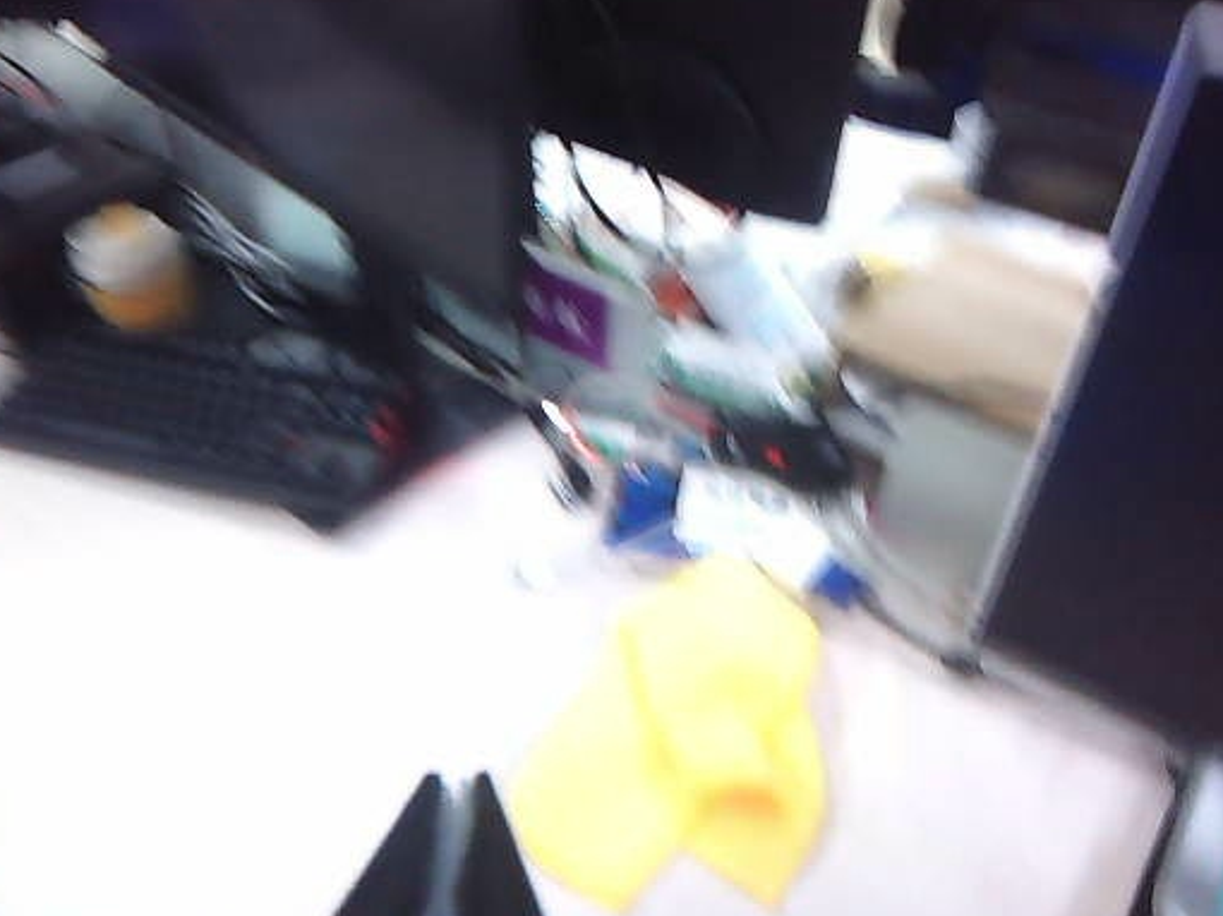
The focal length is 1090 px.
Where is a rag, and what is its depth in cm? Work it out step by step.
Pixel: (699, 766)
Edges: (589, 679), (818, 833)
Span in the image = sqrt((818 - 589)^2 + (833 - 679)^2) = 276 px
Real span ≈ 16.9 cm
Depth = focal length * real span / span in the image = 1090 * 16.9 / 276 = 66.7 cm
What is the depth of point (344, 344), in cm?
96.4
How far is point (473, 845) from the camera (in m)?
0.087
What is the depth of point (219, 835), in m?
0.644
